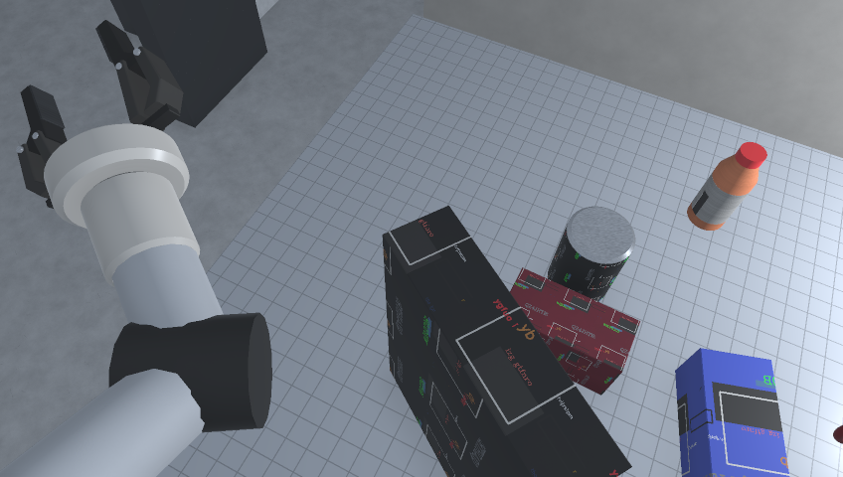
depth of the bottle
[a] 139.9 centimeters
[b] 554.4 centimeters
[c] 278.5 centimeters
[d] 70.3 centimeters
Answer: d
Find the true width of the bottle.
[a] 9.3 centimeters
[b] 4.8 centimeters
Answer: b
Compute the real length of the bottle.
[a] 13.0 centimeters
[b] 22.5 centimeters
[c] 67.7 centimeters
[d] 39.0 centimeters
Answer: a
